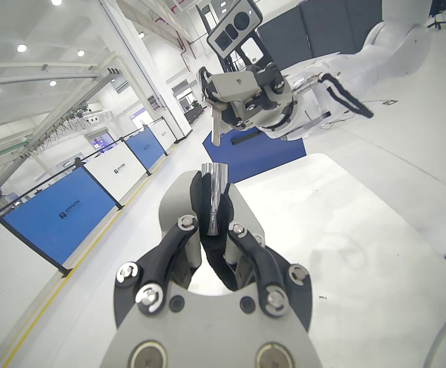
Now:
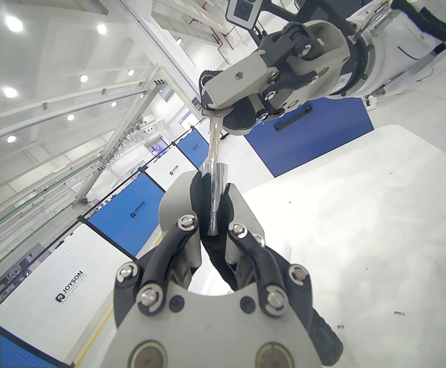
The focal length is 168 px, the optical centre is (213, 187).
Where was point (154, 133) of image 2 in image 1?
[99, 124]
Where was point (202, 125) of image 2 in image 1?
[156, 125]
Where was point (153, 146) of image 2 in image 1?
[96, 138]
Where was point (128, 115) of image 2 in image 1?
[69, 98]
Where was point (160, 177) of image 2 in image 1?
[102, 175]
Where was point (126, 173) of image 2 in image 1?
[57, 165]
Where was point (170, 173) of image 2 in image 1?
[115, 171]
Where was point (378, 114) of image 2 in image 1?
[310, 143]
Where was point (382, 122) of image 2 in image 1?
[313, 150]
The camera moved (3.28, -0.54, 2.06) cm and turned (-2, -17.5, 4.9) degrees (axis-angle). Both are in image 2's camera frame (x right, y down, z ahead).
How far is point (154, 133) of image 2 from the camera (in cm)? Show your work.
Match in image 1: (99, 124)
Lens distortion: small
With the camera's turn undone = (99, 124) rotated by (2, 17.5, -4.9) degrees = (158, 133)
Parallax in x = 158 − 154 = 4 px, too small to triangulate
Depth by eye ≈ 668.0 cm
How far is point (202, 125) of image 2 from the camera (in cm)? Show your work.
Match in image 1: (156, 125)
Lens distortion: small
With the camera's turn undone = (156, 125) rotated by (2, 17.5, -4.9) degrees = (204, 125)
Parallax in x = 204 − 202 = 2 px, too small to triangulate
Depth by eye ≈ 593.7 cm
